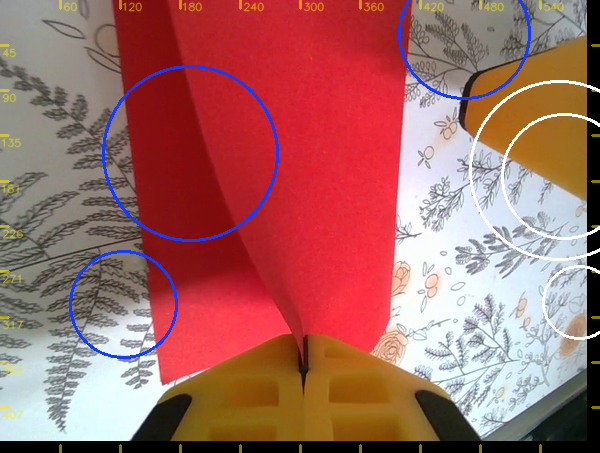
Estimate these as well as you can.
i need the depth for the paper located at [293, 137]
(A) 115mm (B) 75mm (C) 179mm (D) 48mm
(A) 115mm
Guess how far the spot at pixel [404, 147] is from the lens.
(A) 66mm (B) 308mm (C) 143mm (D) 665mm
(C) 143mm
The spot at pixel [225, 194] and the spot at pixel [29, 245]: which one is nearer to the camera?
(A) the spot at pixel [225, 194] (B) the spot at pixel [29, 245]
(B) the spot at pixel [29, 245]
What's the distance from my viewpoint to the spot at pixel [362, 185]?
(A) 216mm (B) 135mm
(B) 135mm
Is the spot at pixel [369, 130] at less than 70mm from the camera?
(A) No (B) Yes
(A) No
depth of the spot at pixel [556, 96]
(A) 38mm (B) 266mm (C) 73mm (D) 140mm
(C) 73mm
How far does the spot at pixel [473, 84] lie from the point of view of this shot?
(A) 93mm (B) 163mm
(A) 93mm
